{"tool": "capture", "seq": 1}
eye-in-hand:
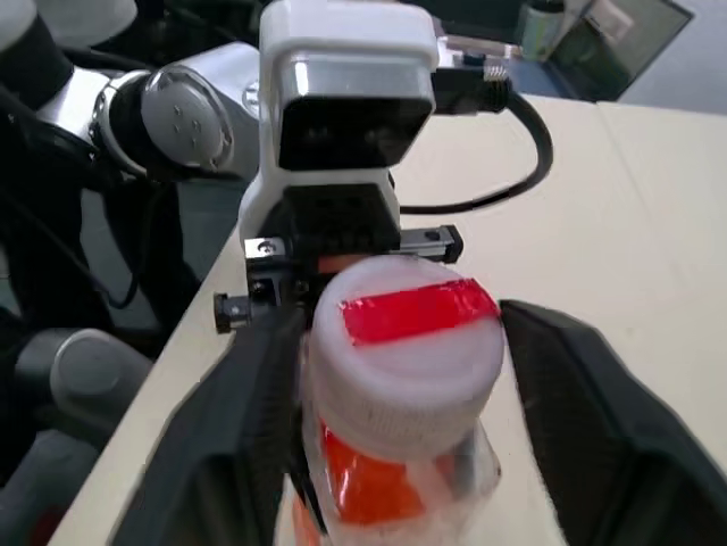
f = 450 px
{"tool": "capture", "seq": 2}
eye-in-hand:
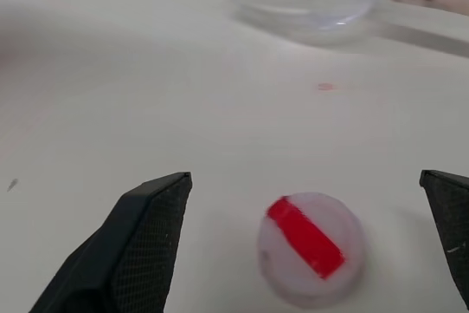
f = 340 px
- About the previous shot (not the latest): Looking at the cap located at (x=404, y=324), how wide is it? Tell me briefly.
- Something like 4.0 cm.
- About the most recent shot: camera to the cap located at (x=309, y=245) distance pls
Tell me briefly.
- Close to 11.5 cm.
